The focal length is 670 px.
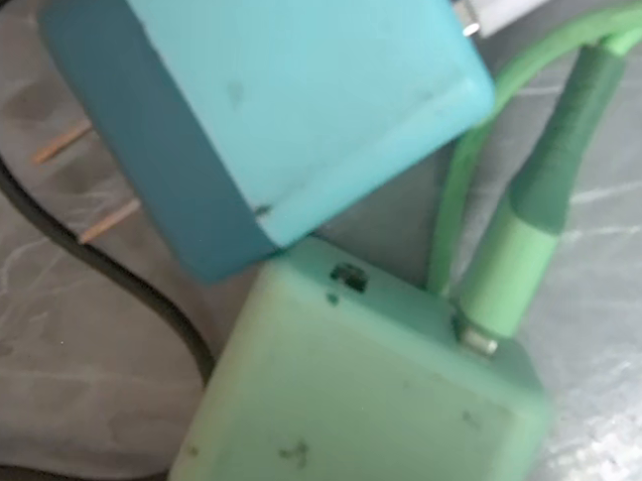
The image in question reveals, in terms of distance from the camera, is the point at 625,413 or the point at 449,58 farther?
the point at 625,413

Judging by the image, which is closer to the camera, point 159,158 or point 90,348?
point 159,158

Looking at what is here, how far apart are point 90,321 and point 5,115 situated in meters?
0.04

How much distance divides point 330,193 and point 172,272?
42mm

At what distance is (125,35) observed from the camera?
0.08 m

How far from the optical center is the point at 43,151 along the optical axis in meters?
0.11

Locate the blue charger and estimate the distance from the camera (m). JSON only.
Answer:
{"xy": [292, 27], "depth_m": 0.077}

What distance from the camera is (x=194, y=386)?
0.384ft

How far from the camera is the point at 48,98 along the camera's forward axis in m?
0.11

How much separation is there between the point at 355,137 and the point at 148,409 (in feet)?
0.21

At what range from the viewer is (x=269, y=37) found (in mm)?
77

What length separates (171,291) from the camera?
0.11 meters

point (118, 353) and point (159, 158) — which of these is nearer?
point (159, 158)

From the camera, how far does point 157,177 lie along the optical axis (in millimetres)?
82

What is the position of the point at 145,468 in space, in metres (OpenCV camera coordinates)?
(-0.031, 0.037, 0.122)

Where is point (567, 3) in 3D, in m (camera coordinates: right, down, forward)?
(0.036, -0.033, 0.096)

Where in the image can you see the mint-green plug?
(366, 419)

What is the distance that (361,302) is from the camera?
84 millimetres
